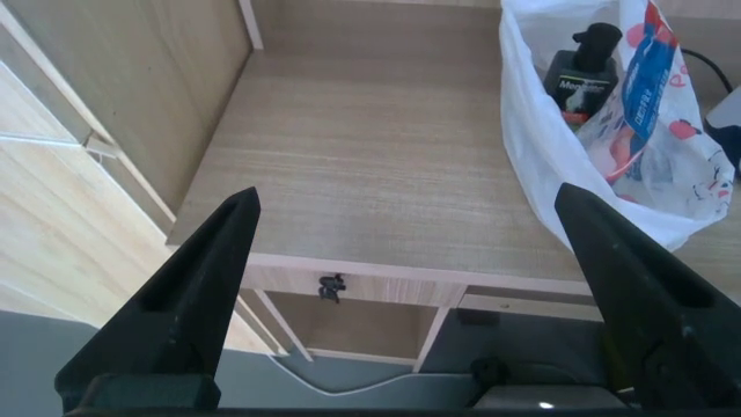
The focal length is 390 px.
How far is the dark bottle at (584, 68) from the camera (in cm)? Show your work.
Real size ≈ 6.0 cm
Opposite edges: (566, 50), (609, 93)
Size in the image = sqrt((609 - 566)^2 + (93 - 50)^2) = 61 px
Distance from the camera = focal length * real size / size in the image = 390 * 6.0 / 61 = 38.4 cm
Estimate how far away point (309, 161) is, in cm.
43.9
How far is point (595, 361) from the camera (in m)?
0.986
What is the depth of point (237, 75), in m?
0.524
